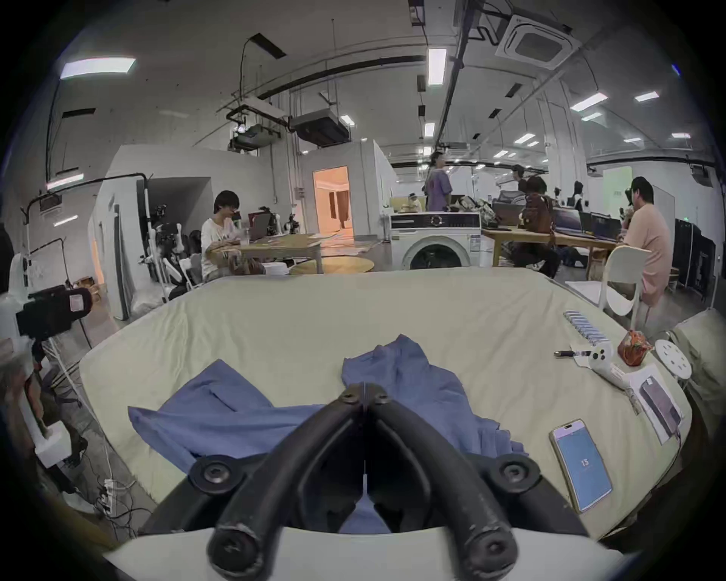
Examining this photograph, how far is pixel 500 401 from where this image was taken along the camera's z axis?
0.28m

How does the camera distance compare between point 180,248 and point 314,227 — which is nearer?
point 180,248

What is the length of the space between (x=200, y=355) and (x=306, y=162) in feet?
22.01

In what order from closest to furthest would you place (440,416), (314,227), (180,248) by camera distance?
(440,416) → (180,248) → (314,227)

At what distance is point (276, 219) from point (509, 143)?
27.417 feet

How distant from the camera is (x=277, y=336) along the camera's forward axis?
1.784 ft

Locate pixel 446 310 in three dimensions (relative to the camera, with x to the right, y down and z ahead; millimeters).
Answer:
(248, 59, 604)

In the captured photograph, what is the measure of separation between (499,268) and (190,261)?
264.7 cm

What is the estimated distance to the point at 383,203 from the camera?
6.27 m

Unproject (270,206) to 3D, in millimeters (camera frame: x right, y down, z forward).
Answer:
(-2649, -2421, 5534)

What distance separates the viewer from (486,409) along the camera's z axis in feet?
0.88

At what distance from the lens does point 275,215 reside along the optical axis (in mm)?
3024

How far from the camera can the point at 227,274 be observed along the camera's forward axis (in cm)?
161.1

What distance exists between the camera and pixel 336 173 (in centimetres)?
590.8

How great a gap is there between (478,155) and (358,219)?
5.47 m

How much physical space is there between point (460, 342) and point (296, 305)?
0.56 m

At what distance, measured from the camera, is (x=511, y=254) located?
1.81 metres

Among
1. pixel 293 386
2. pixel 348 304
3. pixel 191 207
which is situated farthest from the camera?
pixel 191 207

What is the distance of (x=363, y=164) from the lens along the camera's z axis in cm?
548.6

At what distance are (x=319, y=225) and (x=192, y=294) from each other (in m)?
5.85

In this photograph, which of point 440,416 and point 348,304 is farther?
point 348,304

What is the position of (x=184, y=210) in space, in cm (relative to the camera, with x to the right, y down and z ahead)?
(-459.0, -205.4, 401.9)

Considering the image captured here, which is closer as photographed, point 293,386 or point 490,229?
point 293,386
